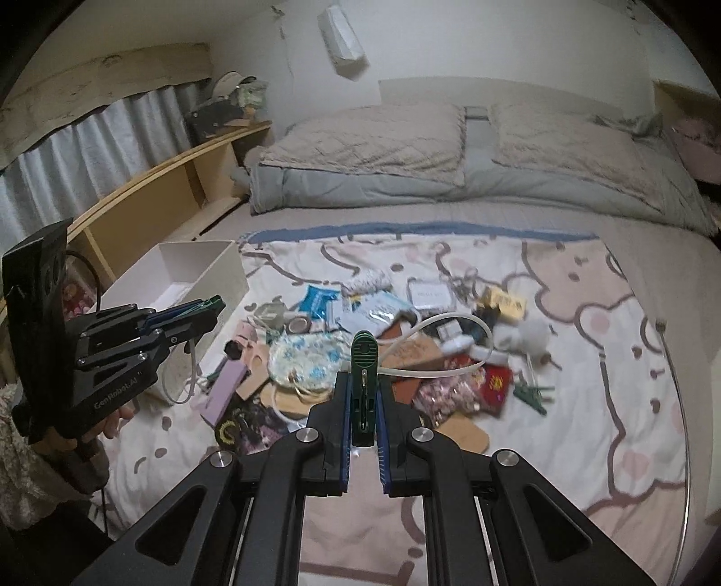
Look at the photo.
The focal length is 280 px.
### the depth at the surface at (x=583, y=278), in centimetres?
Approximately 40.5 centimetres.

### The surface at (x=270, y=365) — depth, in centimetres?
Approximately 33.7 centimetres.

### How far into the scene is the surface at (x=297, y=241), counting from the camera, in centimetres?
Approximately 63.6 centimetres.

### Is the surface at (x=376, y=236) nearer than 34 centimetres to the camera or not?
No.

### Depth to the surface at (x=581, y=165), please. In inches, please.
Approximately 23.0 inches.

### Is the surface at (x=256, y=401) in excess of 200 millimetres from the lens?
Yes.

